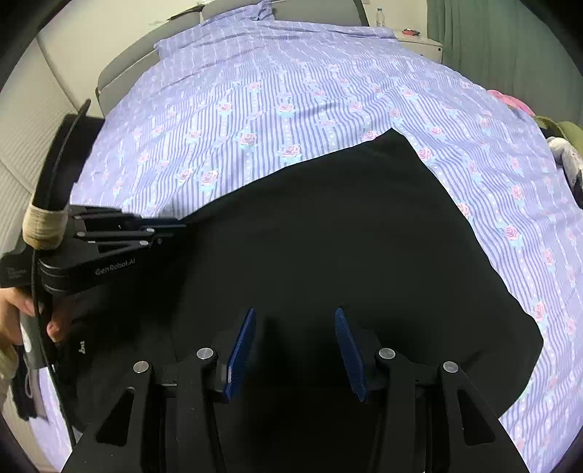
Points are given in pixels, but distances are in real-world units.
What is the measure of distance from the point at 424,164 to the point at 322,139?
0.384 feet

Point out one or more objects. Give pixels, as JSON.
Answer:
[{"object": "nightstand", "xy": [419, 40]}, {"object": "grey headboard", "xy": [149, 49]}]

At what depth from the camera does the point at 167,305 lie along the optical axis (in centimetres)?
17.2

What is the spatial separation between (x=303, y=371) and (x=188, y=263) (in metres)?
0.132

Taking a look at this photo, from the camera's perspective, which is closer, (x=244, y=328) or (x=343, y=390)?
(x=244, y=328)

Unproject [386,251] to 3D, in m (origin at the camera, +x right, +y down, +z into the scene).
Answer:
(0.068, 0.001, 0.158)

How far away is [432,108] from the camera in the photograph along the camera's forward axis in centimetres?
23.5

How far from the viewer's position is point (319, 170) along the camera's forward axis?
201 millimetres

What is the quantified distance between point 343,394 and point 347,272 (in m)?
0.085

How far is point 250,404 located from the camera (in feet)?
0.414

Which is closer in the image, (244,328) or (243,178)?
(244,328)

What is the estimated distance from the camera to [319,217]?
0.180 metres

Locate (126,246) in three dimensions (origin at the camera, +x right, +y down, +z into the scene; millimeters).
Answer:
(-115, -3, 123)

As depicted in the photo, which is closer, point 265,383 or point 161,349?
point 265,383

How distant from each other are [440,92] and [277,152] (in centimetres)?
31.9

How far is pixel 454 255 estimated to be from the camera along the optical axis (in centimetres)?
14.5

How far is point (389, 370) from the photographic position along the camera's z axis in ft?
0.209

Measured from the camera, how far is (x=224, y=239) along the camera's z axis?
0.188 metres
